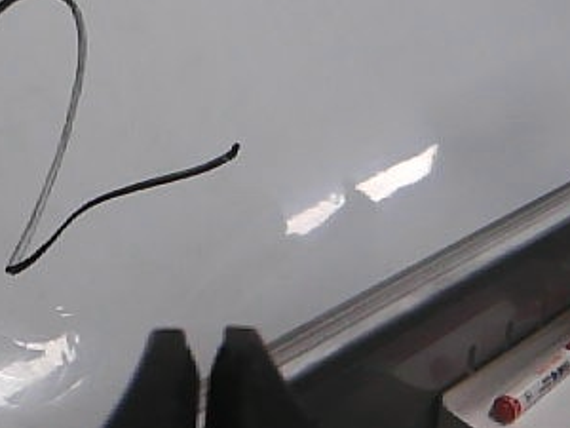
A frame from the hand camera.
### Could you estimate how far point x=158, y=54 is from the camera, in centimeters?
41 centimeters

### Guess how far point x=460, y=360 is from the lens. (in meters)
0.61 meters

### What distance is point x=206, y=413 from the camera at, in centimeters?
10 centimeters

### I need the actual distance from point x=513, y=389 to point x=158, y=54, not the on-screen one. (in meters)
0.34 meters

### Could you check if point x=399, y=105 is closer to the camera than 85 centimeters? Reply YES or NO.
YES

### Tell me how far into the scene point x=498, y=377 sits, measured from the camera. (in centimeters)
63 centimeters

